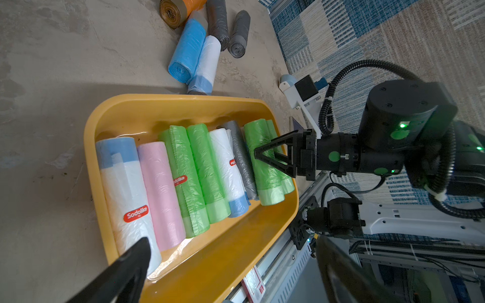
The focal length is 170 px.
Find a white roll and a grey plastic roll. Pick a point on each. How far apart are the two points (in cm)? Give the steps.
White roll: at (231, 177), depth ≈ 29.5 cm
Grey plastic roll: at (241, 155), depth ≈ 32.7 cm
Offset across the image ≈ 4.0 cm
Depth offset = 32.7 − 29.5 = 3.2 cm
Total distance = √(offset across the image² + depth offset²) = √(4.0² + 3.2²) = 5.1 cm
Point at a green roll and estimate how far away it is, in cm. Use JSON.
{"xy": [218, 207], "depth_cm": 26.3}
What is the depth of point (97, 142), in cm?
18.3
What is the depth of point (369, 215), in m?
0.390
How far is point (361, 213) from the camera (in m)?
0.402
